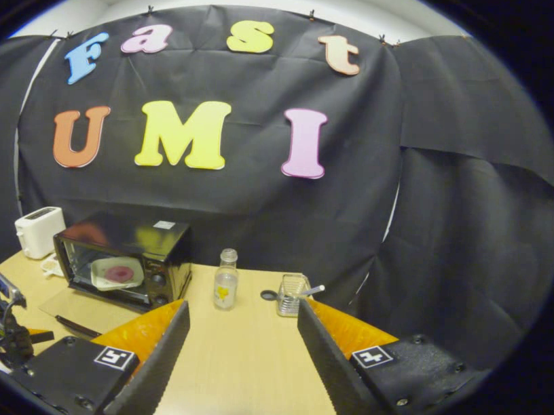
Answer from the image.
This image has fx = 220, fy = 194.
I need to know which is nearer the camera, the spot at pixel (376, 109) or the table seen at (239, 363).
The table seen at (239, 363).
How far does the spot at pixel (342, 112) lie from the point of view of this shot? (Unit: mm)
About 773 mm.
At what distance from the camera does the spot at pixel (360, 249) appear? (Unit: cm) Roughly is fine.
About 91 cm.
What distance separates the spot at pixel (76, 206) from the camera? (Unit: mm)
About 639 mm.
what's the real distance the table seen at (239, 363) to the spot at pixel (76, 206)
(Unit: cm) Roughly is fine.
About 93 cm.
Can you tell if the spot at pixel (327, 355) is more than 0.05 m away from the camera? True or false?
True.
